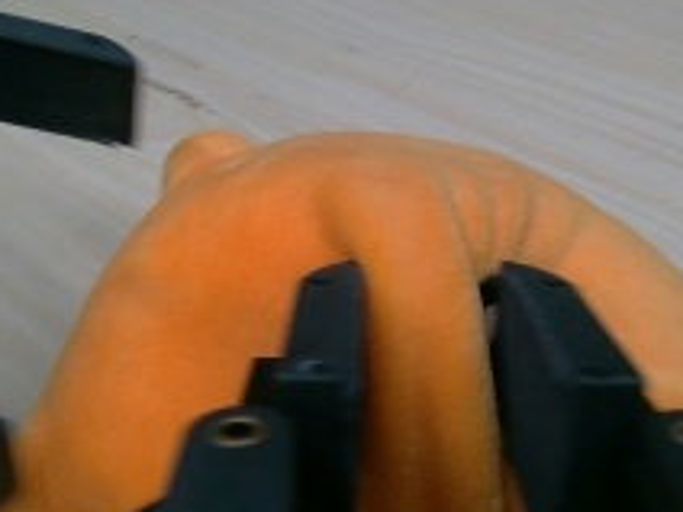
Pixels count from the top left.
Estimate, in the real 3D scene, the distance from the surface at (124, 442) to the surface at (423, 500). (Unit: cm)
3.9 centimeters.
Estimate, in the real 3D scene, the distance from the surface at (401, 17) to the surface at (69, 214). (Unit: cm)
20.5 centimeters.
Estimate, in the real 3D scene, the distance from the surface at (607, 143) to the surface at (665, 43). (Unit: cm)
9.3 centimeters.
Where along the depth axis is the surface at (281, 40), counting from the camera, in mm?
373 millimeters.
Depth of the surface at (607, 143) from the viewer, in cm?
29.1 centimeters.
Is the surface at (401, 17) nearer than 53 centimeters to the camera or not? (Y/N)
Y.
